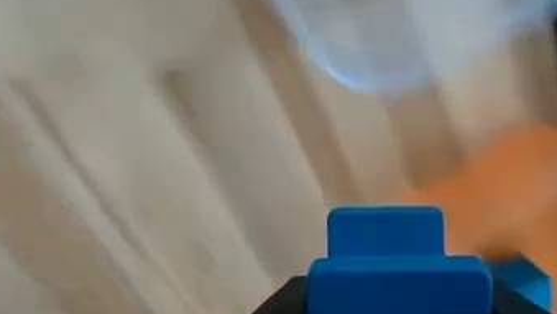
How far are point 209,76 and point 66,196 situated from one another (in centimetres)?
8.0

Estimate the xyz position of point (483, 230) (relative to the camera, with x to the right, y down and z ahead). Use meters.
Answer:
(0.119, 0.042, 0.297)

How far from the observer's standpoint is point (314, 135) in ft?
0.84

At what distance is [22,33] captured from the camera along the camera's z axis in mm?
215

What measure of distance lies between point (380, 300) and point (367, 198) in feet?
0.64

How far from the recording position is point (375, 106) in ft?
0.84

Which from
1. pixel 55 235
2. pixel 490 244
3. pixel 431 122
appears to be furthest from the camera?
pixel 490 244

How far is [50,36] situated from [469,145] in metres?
0.20

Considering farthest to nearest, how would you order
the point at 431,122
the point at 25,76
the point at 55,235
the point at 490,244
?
the point at 490,244 → the point at 431,122 → the point at 55,235 → the point at 25,76

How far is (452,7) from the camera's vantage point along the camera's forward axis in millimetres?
250

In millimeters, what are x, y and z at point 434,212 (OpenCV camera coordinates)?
(27, 10, 90)

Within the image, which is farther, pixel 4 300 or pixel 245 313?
pixel 245 313

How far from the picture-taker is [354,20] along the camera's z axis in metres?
0.24

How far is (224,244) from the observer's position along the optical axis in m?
0.26

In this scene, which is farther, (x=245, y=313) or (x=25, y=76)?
(x=245, y=313)

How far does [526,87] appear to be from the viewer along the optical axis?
27.3 centimetres

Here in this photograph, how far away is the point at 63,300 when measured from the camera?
25.1 cm

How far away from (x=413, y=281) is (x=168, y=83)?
0.572 ft

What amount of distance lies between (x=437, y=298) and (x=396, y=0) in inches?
7.53

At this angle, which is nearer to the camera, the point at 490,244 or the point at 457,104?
the point at 457,104

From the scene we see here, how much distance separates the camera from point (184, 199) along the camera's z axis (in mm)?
250

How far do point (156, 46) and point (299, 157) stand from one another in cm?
7.9

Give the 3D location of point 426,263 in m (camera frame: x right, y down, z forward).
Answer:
(0.023, 0.017, 0.082)
